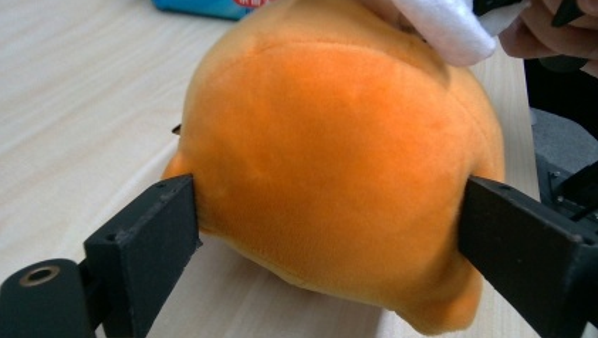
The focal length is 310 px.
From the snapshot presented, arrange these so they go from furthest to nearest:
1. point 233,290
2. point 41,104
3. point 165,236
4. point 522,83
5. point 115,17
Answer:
point 522,83
point 115,17
point 41,104
point 233,290
point 165,236

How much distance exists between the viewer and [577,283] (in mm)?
60

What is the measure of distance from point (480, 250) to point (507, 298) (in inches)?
0.49

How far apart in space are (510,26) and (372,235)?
0.166 meters

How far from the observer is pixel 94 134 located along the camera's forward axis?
173 millimetres

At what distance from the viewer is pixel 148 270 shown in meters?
0.066

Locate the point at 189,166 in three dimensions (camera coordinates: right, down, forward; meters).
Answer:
(-0.032, -0.001, 0.090)

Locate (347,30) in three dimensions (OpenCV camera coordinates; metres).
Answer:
(0.012, -0.034, 0.075)

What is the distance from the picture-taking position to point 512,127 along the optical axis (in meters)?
0.258

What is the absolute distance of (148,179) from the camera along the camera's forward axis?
0.162 m

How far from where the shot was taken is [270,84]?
7.5 cm

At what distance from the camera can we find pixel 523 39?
6.63 inches

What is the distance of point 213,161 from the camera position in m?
0.085

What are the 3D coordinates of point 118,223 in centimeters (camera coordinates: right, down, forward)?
(-3.7, 1.1, 6.3)

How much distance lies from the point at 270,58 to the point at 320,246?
0.050 m

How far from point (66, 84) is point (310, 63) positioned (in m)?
0.192

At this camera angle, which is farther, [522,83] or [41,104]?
[522,83]

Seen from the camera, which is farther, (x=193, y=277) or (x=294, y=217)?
(x=193, y=277)

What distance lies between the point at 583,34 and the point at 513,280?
150 millimetres

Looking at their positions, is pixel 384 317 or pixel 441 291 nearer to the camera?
pixel 441 291

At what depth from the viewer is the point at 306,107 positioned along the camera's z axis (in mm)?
74

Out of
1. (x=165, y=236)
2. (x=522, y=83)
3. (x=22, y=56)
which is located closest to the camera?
(x=165, y=236)

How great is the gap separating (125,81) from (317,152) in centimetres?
18.1
